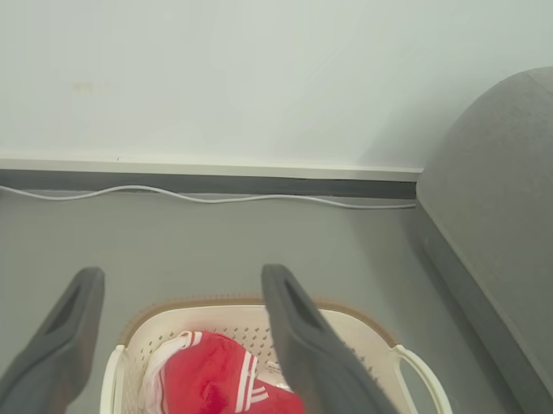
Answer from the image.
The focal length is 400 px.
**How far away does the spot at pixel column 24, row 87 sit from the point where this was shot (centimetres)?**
61.5 centimetres or so.

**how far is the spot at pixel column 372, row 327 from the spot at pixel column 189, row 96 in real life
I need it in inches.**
About 18.9 inches, straight-line.

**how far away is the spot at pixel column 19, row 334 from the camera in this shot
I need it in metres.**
That's 0.502 metres.

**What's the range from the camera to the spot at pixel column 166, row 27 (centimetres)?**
The depth is 61.4 centimetres.

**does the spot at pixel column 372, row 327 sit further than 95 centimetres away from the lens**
no

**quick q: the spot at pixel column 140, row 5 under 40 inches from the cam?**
yes

